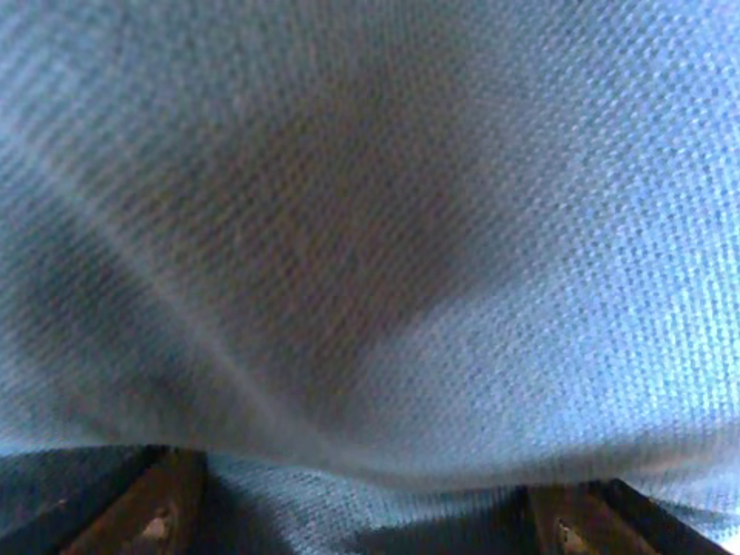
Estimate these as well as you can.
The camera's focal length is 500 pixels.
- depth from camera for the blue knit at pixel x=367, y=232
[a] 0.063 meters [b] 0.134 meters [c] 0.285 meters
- a
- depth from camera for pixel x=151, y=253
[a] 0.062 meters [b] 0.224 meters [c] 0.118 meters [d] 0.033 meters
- a
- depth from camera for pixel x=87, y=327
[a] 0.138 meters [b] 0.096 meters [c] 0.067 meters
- c
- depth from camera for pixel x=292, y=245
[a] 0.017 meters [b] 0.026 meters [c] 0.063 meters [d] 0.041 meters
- c
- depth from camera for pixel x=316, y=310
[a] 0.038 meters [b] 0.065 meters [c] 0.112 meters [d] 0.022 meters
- b
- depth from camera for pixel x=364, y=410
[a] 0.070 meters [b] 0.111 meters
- a
